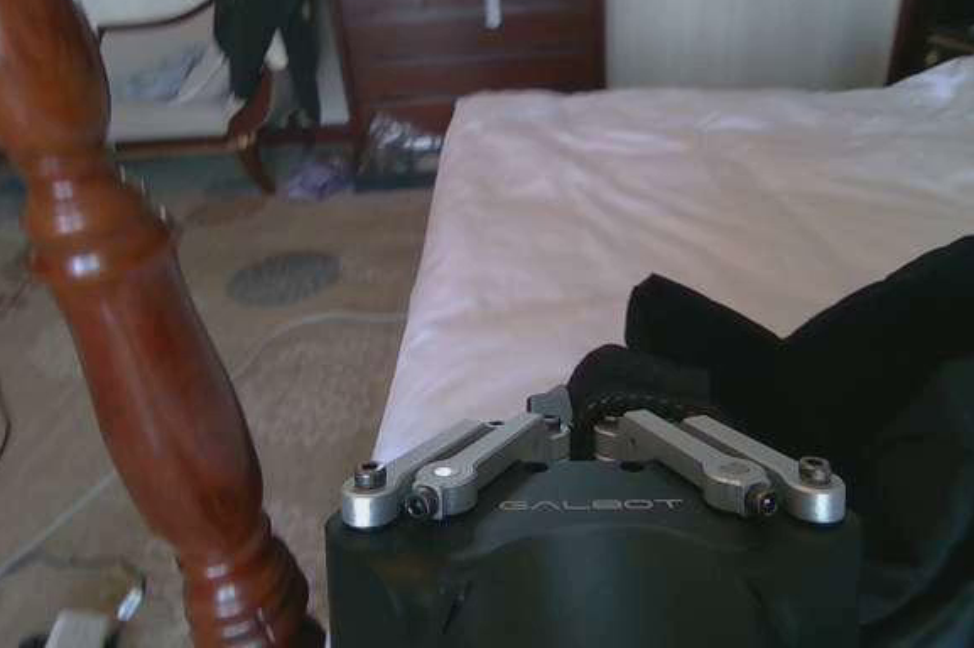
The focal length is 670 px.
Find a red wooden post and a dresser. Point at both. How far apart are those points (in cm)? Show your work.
Red wooden post: pixel (178, 437), depth: about 49.0 cm
Dresser: pixel (417, 48), depth: about 285.5 cm
Difference across the image: about 104.4 cm
Depth difference = 285.5 - 49.0 = 236.5 cm
Straight-line distance = sqrt(difference across the image^2 + depth difference^2) = sqrt(104.4^2 + 236.5^2) = 258.5 cm
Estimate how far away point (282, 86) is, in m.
2.615
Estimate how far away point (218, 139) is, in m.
2.699
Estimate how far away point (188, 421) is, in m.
0.492
